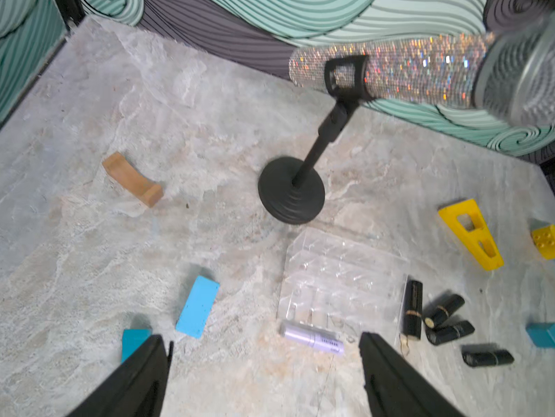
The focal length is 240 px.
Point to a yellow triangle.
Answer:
(470, 235)

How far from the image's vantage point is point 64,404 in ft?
0.69

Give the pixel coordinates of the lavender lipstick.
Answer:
(314, 338)

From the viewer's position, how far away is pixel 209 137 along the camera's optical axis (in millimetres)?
384

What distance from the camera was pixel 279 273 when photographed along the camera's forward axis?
0.33 metres

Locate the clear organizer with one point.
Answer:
(342, 282)

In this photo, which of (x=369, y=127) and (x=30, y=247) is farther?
(x=369, y=127)

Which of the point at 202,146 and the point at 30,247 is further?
the point at 202,146

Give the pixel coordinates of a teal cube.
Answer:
(546, 335)

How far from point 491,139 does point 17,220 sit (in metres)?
0.98

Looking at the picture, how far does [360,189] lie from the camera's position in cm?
44.3

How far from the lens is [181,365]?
0.25 metres

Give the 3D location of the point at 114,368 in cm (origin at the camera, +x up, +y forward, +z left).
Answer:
(-15.5, 23.2, 17.0)

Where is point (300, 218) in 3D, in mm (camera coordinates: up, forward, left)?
(-15, 362, -34)

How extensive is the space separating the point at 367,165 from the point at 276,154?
0.19 metres

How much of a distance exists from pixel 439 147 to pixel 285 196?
1.454 ft

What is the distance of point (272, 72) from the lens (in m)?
0.50

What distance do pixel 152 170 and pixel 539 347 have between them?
26.82 inches

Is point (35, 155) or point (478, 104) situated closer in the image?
point (478, 104)

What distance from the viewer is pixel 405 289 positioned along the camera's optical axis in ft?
1.27

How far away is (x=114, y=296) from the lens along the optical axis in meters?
0.26
